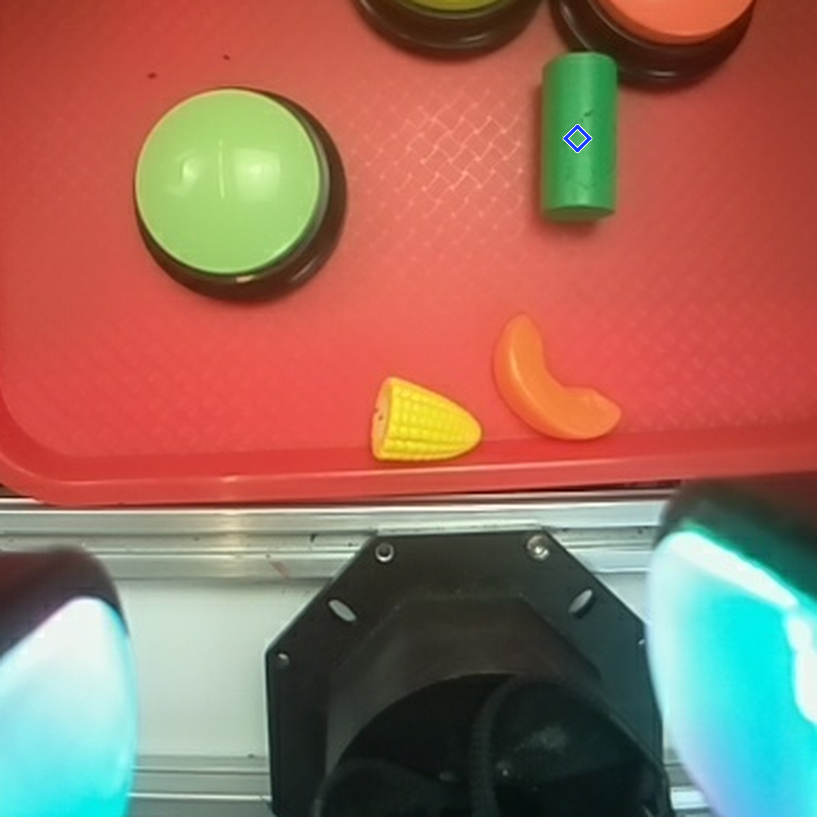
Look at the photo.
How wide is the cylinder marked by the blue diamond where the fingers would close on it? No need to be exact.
3 cm
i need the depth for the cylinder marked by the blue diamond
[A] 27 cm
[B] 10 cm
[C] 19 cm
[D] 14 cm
A
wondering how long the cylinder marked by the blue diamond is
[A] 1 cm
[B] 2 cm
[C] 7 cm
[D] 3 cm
C
